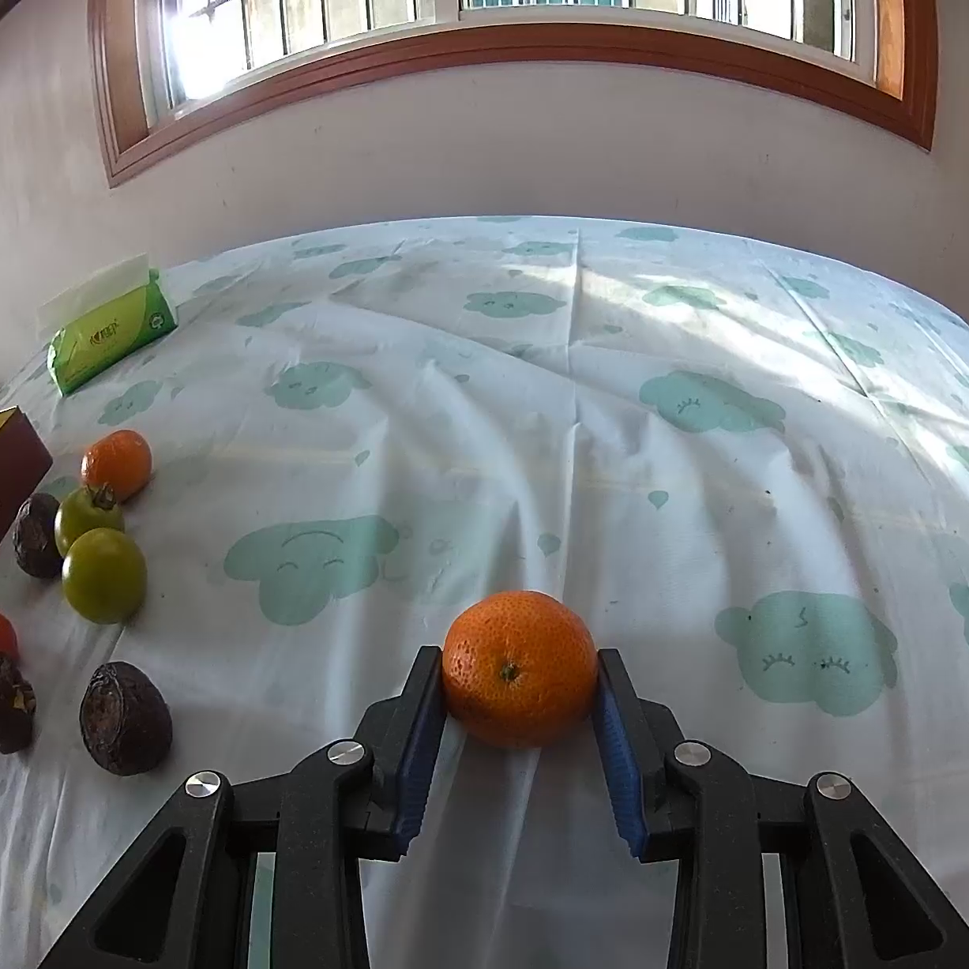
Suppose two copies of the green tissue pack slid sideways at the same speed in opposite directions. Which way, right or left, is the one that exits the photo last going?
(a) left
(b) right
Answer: b
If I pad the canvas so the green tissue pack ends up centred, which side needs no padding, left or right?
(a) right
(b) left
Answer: a
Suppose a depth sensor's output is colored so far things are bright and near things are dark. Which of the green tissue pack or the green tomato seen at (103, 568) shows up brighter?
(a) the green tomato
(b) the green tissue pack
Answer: b
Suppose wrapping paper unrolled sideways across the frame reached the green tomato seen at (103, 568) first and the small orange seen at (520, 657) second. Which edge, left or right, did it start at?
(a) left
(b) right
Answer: a
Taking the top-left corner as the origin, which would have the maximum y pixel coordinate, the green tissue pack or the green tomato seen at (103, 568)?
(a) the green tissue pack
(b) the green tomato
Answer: b
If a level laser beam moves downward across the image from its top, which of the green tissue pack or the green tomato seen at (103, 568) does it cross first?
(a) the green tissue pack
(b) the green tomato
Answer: a
